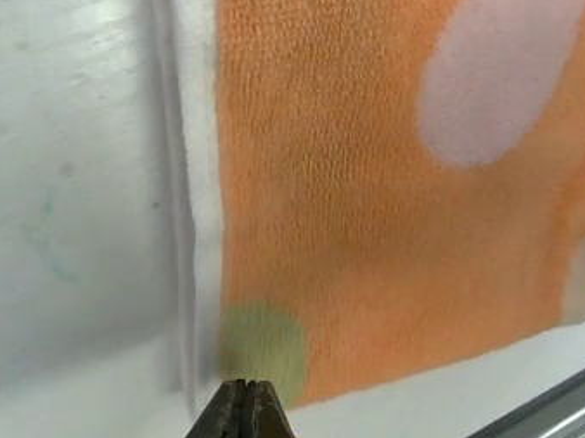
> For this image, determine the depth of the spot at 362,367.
180 mm
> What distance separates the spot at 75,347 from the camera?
155 mm
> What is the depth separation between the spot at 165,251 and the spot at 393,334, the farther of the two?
25 mm
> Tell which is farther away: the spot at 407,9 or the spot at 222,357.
the spot at 222,357
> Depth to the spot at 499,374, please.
233 mm
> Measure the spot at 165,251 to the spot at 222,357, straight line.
30 mm
